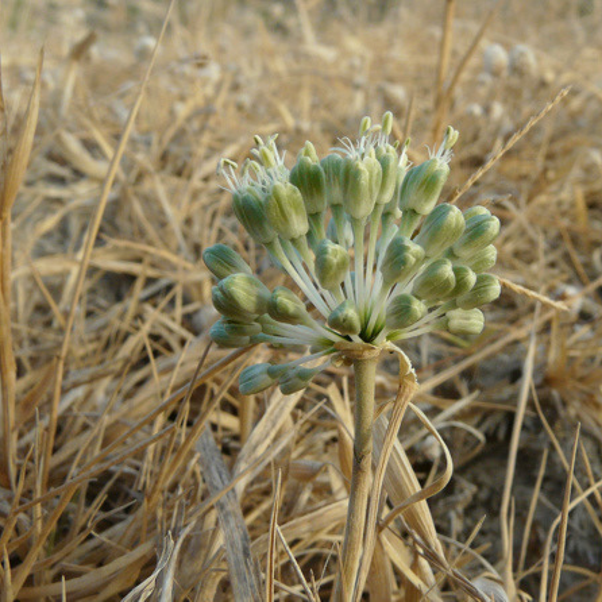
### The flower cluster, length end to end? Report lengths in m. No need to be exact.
0.04 m.

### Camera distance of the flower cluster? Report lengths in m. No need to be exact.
0.15 m.

